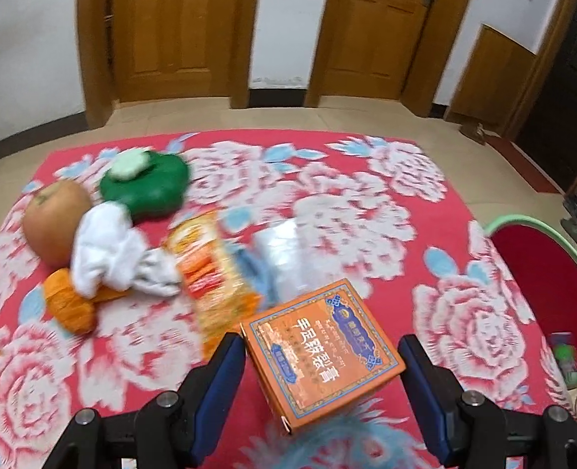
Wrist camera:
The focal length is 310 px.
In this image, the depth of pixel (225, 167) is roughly 12.5 in.
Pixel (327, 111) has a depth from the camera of 71.7 in.
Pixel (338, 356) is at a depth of 3.9 in.
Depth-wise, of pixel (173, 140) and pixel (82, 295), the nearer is pixel (82, 295).
